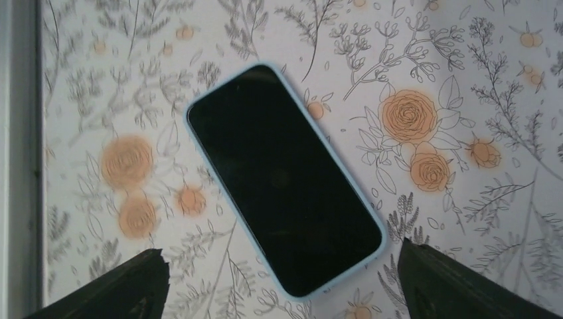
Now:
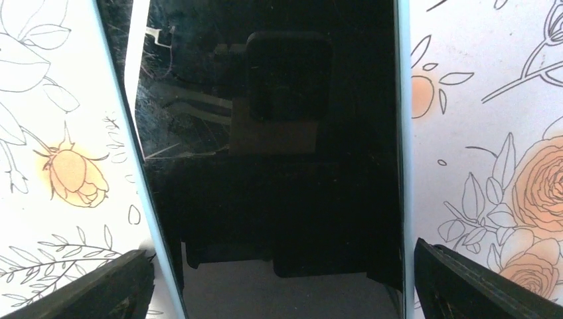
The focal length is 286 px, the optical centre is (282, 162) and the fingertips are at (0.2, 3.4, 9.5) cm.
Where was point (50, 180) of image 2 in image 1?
[182, 207]
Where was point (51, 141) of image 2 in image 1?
[179, 189]
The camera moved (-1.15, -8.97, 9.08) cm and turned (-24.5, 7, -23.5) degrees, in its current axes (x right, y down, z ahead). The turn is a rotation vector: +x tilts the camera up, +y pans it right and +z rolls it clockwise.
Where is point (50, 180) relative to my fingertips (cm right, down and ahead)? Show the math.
Same point in image 1: (182, 207)
Lens distortion: small
Without the rotation = (182, 207) rotated by (24.5, -7, 23.5) degrees = (150, 27)
Parallax in y = 27 − 180 = -153 px
Pixels from centre = 27 − 162 = -135 px
Depth = (focal length × move down − pixels from centre × move ahead) / parallax = (286 × (-8.97) − (-135) × 9.08) / (-153) = (-2565.42 − (-1225.8)) / (-153) = -1339.62 / (-153) = 8.8 cm
Right of the camera = (x − centre x) × depth / focal length = (50 − 282) × 8.8 / 286 = -7.1 cm
Down from the camera = (y − centre y) × depth / focal length = (180 − 162) × 8.8 / 286 = 0.6 cm
Offset = (right, down, depth) − fingertips = (-7.1, 0.6, 8.8) − (0.2, 3.4, 9.5) = (-7.3, -2.8, -0.7) cm
Between the fingers? no
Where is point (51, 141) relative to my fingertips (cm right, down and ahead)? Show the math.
Same point in image 1: (179, 189)
Lens distortion: small
Without the rotation = (179, 189) rotated by (24.5, -7, 23.5) degrees = (151, 5)
Parallax in y = 5 − 141 = -136 px
Pixels from centre = 5 − 162 = -157 px
Depth = (focal length × move down − pixels from centre × move ahead) / parallax = (286 × (-8.97) − (-157) × 9.08) / (-136) = (-2565.42 − (-1425.56)) / (-136) = -1139.86 / (-136) = 8.4 cm
Right of the camera = (x − centre x) × depth / focal length = (51 − 282) × 8.4 / 286 = -6.8 cm
Down from the camera = (y − centre y) × depth / focal length = (141 − 162) × 8.4 / 286 = -0.6 cm
Offset = (right, down, depth) − fingertips = (-6.8, -0.6, 8.4) − (0.2, 3.4, 9.5) = (-7.0, -4.0, -1.1) cm
Between the fingers? no
